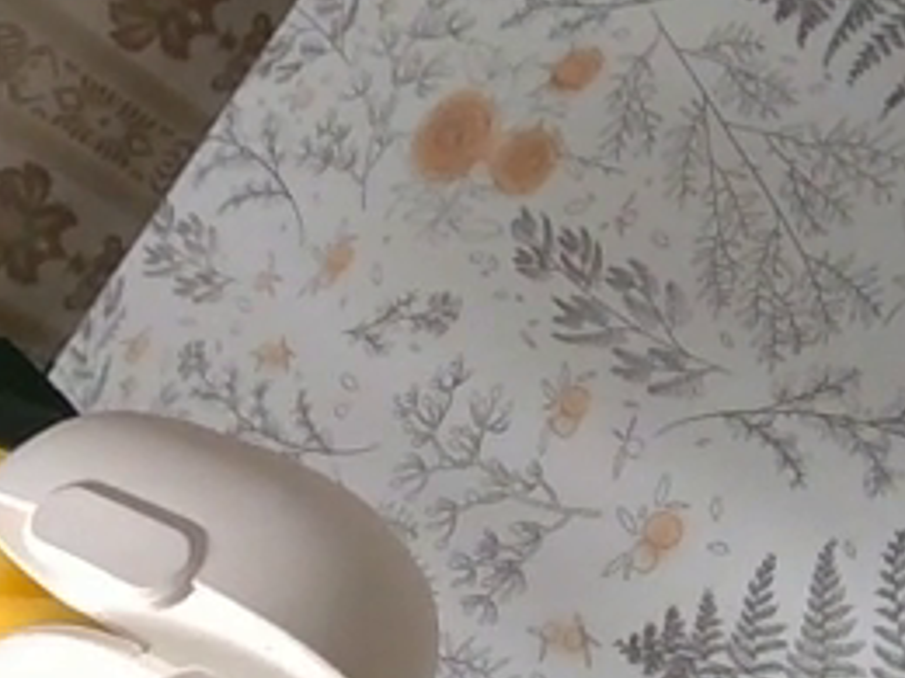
(1) What's the grasp width for the case lid? Report lengths in inches.
Solution: 0.7 inches
